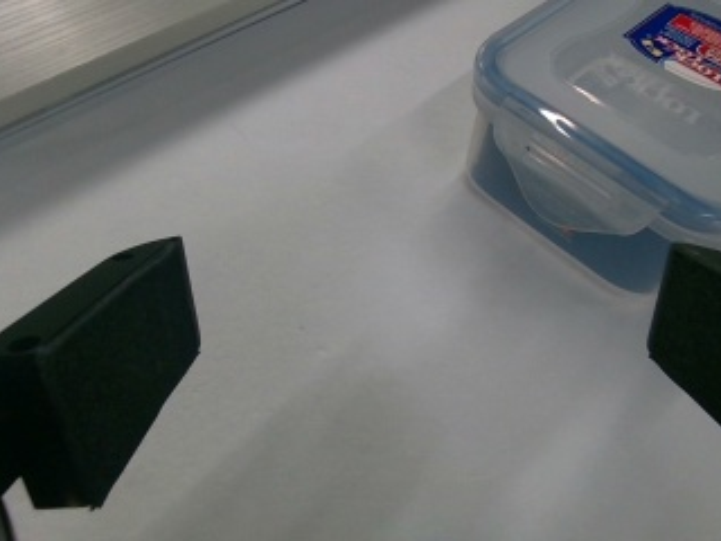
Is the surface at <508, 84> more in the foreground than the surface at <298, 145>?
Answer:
yes
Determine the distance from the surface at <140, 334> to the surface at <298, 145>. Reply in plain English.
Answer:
The straight-line distance between the surface at <140, 334> and the surface at <298, 145> is 12.6 cm.
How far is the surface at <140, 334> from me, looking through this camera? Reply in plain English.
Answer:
Seen from the camera, the surface at <140, 334> lies at a depth of 7.8 cm.
